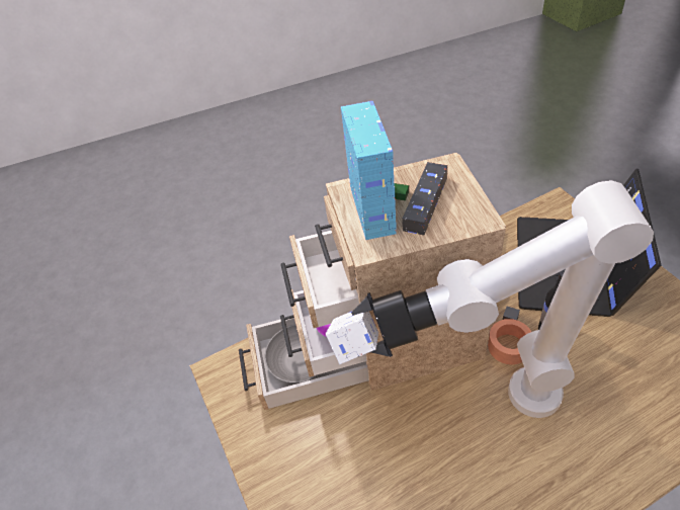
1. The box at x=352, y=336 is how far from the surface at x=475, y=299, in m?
0.23 m
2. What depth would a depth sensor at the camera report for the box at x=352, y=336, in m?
1.05 m
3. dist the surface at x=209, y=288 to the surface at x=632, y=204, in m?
2.03 m
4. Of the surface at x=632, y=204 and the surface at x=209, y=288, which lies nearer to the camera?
The surface at x=632, y=204
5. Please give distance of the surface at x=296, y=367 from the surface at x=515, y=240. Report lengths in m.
0.77 m
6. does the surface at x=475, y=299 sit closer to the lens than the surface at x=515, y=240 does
Yes
